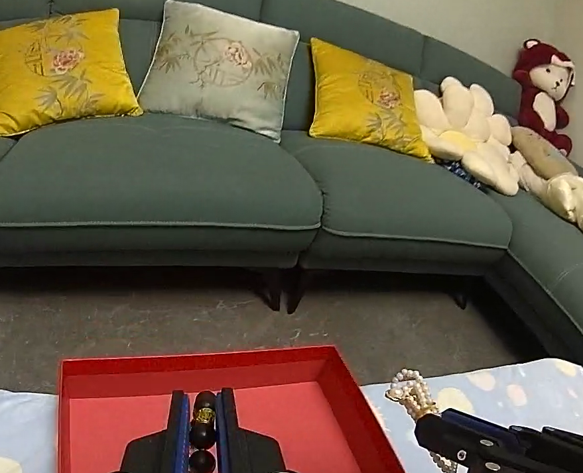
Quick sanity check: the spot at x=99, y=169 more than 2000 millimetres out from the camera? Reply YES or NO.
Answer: NO.
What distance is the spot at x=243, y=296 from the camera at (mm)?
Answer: ~1108 millimetres.
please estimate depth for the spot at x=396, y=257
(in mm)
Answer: ~1006 millimetres.
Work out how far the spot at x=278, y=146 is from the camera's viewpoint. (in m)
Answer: ~1.068 metres.
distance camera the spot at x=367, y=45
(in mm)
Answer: ~1455 millimetres.
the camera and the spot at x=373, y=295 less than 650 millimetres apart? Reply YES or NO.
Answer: NO.
